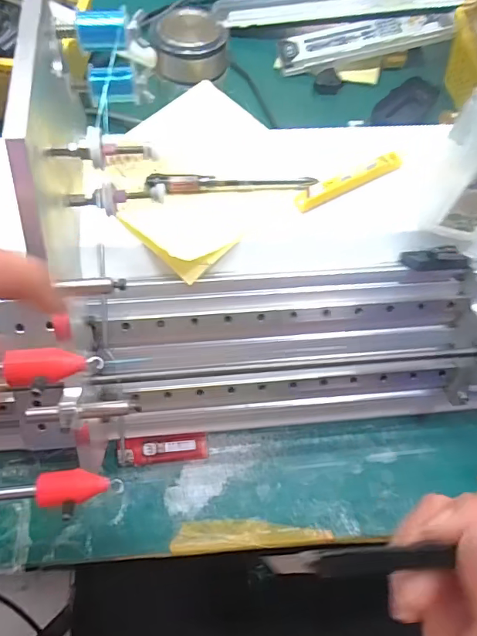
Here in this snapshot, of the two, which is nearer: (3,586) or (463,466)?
(463,466)

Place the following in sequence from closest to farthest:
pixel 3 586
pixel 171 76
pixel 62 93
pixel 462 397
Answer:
1. pixel 62 93
2. pixel 462 397
3. pixel 171 76
4. pixel 3 586

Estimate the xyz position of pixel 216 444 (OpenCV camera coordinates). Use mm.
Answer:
(-20, 114, 413)

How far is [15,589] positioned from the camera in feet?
3.265

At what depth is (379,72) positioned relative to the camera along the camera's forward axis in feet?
2.202

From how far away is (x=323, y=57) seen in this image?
0.641 meters

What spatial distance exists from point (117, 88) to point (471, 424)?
0.408m

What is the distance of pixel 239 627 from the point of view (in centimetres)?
43.8

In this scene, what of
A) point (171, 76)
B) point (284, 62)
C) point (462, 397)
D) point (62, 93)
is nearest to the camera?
point (62, 93)

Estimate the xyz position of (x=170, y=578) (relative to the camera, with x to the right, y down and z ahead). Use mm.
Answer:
(-66, 254, 449)

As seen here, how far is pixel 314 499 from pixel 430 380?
14.0cm

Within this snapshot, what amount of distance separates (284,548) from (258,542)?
3.1cm

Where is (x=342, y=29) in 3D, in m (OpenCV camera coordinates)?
(0.146, -0.406, 0.650)

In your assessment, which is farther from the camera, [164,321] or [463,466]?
[463,466]

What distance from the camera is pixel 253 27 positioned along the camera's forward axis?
687 mm

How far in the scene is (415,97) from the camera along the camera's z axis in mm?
631

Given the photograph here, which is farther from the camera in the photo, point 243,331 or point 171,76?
point 171,76

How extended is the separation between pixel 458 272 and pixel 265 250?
15.1cm

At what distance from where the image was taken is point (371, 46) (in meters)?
0.644

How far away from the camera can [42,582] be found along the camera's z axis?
103.2cm

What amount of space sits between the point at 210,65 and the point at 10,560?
0.451 meters

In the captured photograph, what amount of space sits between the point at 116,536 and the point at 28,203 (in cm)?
27.7

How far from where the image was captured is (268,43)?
2.226 feet
